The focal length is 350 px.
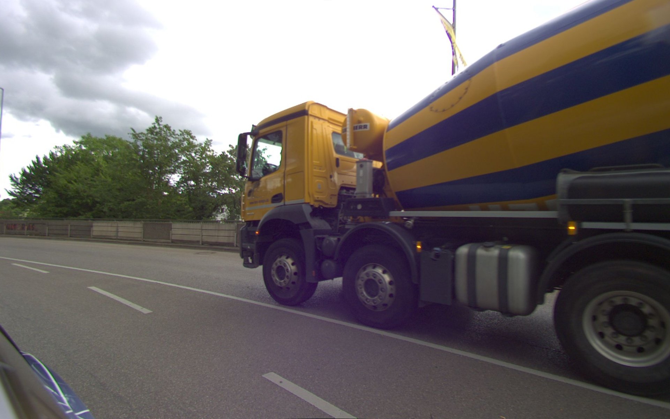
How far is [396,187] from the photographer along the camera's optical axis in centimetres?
547

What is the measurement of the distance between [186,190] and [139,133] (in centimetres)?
603

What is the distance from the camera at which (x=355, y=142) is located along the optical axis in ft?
15.7

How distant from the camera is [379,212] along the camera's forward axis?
5.21 meters

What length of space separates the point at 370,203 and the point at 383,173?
0.51 m

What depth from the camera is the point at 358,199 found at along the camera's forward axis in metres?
4.81

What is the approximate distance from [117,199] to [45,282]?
20.6 meters

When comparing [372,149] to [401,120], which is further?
[372,149]

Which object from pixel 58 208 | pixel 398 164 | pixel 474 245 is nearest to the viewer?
pixel 474 245

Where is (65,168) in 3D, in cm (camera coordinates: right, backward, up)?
(-2732, -3597, 397)

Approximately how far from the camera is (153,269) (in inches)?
371

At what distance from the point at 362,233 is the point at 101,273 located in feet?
24.6

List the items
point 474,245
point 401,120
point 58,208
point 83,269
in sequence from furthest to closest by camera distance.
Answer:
1. point 58,208
2. point 83,269
3. point 401,120
4. point 474,245

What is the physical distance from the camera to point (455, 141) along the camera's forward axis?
16.6 ft

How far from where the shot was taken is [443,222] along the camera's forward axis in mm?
4441

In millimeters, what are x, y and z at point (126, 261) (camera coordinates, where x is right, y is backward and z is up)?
(-6406, -10991, -1631)

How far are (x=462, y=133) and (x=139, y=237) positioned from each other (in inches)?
675

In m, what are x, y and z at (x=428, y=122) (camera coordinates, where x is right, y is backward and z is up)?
(1.27, -4.47, 1.08)

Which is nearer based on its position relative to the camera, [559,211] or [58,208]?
[559,211]

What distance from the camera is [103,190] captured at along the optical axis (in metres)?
25.1

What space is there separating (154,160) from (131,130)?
9.57 feet

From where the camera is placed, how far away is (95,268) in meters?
9.76

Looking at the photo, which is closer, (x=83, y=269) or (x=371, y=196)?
(x=371, y=196)
